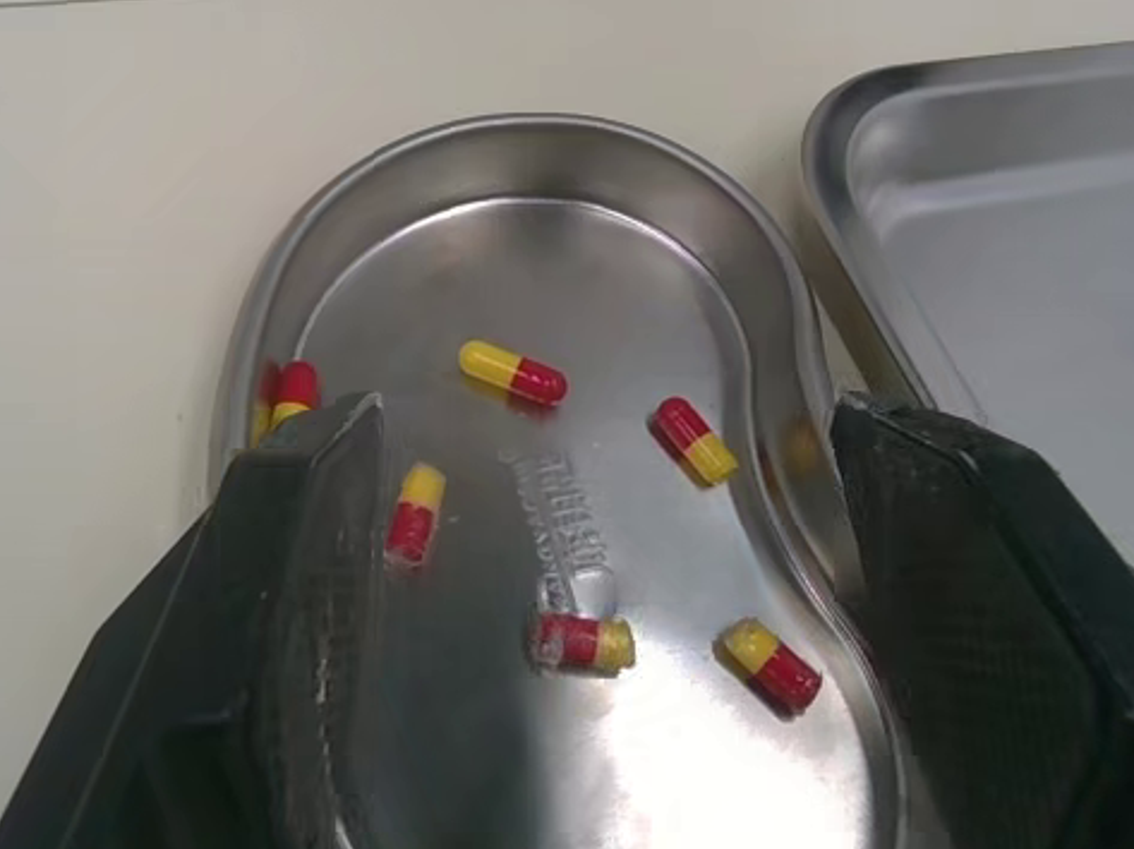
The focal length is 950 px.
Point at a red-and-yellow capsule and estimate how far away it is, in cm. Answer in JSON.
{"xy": [679, 423], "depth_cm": 18.8}
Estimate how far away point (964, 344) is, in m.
0.216
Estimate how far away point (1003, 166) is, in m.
0.249
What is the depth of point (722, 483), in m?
0.187
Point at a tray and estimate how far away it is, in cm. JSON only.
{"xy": [578, 243], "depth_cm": 21.3}
